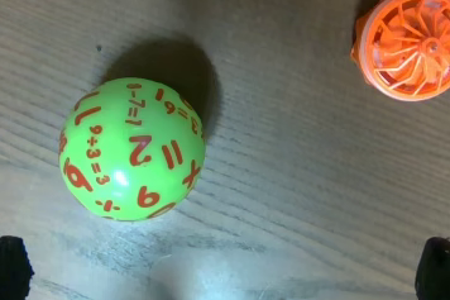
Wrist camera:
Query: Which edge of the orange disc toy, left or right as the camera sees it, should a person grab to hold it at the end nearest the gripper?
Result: left
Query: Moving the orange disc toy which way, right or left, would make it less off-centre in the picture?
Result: left
